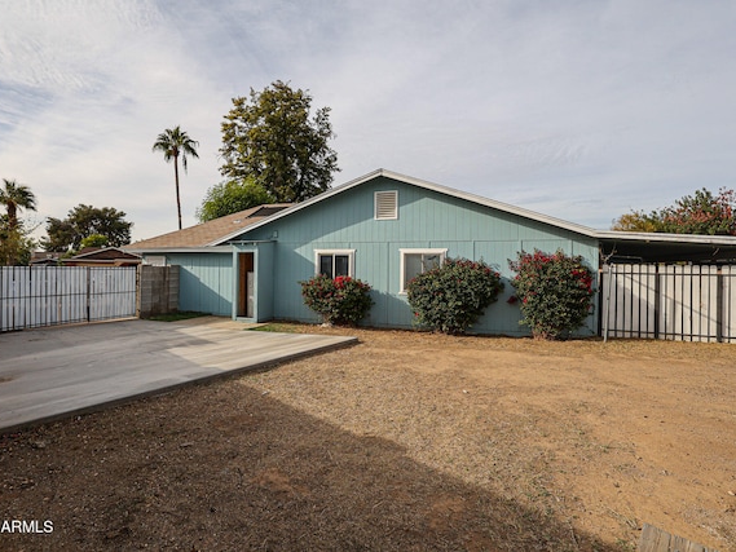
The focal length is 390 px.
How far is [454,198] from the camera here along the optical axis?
462 inches

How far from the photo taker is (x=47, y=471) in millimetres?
3378

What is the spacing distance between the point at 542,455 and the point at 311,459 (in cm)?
220

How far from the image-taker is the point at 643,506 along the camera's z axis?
289 centimetres

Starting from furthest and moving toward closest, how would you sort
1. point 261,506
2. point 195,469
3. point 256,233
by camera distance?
point 256,233
point 195,469
point 261,506

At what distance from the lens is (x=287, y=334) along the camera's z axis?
10.9m

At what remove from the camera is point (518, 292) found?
34.6 ft

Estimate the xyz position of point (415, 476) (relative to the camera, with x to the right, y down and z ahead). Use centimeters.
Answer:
(41, 170, 334)

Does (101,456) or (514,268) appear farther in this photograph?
(514,268)

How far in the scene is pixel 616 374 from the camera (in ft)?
22.9

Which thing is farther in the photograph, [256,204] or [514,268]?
[256,204]

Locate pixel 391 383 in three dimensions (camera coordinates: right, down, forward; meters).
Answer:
(0.38, 1.72, 6.34)

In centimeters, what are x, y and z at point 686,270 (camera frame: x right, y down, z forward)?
(813, -14, 996)

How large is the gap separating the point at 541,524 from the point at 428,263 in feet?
31.4

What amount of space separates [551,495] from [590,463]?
832 mm

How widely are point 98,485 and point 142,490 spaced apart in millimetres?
393

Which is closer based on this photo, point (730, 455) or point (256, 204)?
point (730, 455)

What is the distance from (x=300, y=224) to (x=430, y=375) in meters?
8.45

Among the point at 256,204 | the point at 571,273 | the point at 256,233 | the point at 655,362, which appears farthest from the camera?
the point at 256,204

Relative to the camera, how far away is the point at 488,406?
17.1 ft

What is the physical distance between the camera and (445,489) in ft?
10.3

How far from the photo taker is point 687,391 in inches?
233

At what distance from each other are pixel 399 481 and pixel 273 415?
2.11 meters
